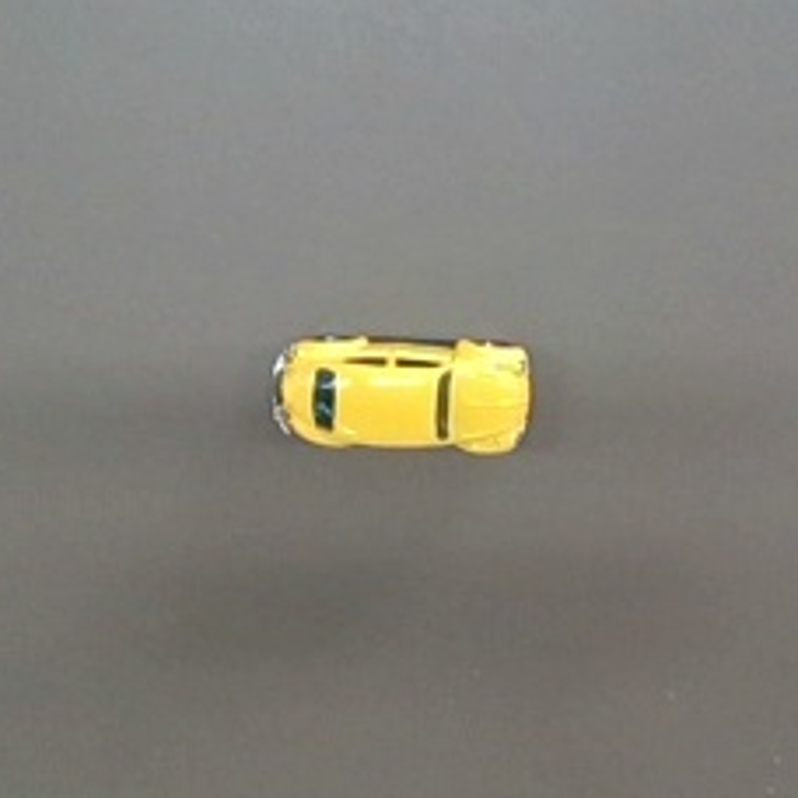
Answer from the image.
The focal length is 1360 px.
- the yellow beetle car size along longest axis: 108 millimetres
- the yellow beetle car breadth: 44 millimetres
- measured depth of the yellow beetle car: 559 millimetres
